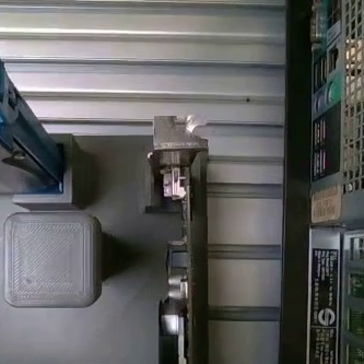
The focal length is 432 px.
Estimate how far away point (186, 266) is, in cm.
19.2
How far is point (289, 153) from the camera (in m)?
0.26
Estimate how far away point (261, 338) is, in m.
0.27
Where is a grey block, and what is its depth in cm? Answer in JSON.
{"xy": [53, 258], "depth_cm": 12.7}
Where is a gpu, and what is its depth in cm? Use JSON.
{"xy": [182, 301], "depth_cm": 19.4}
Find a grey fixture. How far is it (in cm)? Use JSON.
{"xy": [69, 353], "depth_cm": 26.3}
